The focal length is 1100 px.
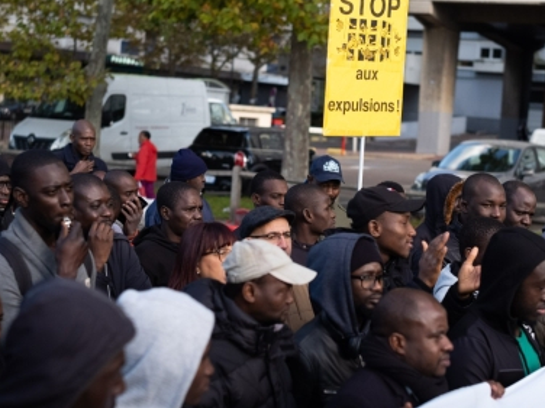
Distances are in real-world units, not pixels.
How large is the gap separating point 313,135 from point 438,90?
466 inches

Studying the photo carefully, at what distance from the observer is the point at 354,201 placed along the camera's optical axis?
6439mm

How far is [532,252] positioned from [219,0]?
1405 centimetres

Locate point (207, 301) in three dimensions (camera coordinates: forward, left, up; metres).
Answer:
(4.21, 0.25, -0.37)

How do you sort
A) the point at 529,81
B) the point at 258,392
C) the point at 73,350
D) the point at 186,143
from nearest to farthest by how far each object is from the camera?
the point at 73,350, the point at 258,392, the point at 186,143, the point at 529,81

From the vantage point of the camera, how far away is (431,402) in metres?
4.00

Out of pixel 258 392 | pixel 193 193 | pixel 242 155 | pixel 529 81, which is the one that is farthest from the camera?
pixel 529 81

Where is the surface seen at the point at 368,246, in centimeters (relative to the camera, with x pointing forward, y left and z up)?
(501, -44, -20)

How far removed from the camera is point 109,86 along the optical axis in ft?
97.1

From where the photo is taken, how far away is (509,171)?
814 inches

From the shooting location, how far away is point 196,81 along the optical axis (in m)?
31.7

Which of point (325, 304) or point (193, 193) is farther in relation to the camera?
point (193, 193)

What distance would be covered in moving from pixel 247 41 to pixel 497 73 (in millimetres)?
26909

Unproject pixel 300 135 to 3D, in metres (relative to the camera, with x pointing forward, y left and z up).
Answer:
(19.55, -0.50, 1.23)

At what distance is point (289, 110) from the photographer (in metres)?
19.6

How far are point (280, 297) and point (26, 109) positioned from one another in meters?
42.0

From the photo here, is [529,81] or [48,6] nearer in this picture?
[48,6]

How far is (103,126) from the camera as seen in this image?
29.7 m

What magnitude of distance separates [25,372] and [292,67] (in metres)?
17.1

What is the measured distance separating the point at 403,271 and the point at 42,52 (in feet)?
64.6

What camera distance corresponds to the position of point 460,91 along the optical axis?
2937 inches

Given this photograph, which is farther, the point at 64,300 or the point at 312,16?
the point at 312,16

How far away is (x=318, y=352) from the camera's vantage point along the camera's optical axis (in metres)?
4.61
